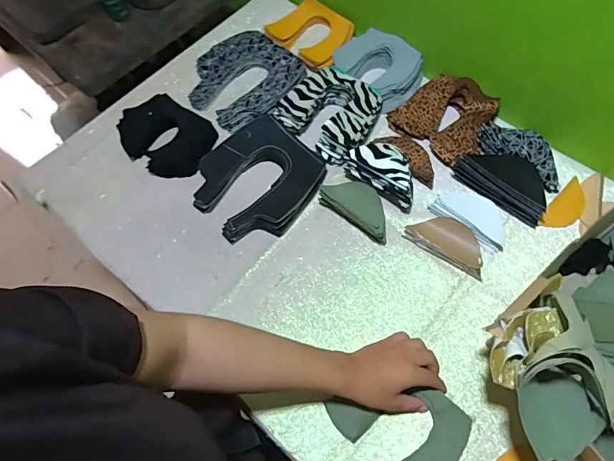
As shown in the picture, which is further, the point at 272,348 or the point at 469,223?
the point at 469,223

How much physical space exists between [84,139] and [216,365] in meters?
0.544

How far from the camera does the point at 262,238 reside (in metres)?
0.657

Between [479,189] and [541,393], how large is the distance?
0.312m

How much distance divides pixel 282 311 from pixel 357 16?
0.552 m

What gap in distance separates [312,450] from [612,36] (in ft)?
2.101

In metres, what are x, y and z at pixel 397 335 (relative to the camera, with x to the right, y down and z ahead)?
(0.119, 0.135, 0.537)

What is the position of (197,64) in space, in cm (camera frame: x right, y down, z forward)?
(-19.9, -30.9, 79.9)

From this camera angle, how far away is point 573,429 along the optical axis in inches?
15.11

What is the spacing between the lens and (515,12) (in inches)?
21.74

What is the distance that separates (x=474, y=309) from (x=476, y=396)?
112mm

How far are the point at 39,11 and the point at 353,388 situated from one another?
966 mm

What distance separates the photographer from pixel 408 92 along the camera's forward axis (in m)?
0.711

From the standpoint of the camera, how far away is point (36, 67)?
1.956 m

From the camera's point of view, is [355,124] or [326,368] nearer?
[326,368]

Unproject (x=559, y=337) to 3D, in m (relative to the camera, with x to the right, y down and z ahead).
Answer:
(0.265, 0.112, 0.414)

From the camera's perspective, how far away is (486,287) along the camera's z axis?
0.572 meters

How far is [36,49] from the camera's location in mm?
890

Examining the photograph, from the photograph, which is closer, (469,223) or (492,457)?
(492,457)

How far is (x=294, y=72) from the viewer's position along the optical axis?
75.1 cm

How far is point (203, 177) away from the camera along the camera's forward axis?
2.354ft

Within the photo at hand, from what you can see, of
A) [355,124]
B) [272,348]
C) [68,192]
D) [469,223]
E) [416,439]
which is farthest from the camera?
[68,192]

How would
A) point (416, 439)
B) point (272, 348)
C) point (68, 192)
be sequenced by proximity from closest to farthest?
point (272, 348), point (416, 439), point (68, 192)
